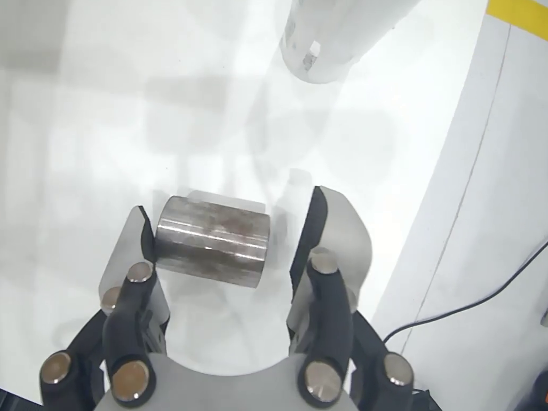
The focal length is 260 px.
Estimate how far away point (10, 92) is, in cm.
14.7
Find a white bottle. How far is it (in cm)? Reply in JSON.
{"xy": [353, 2], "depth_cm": 7.1}
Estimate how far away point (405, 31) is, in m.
0.130
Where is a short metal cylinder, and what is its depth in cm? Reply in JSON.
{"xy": [213, 242], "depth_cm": 11.3}
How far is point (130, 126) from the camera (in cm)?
14.7
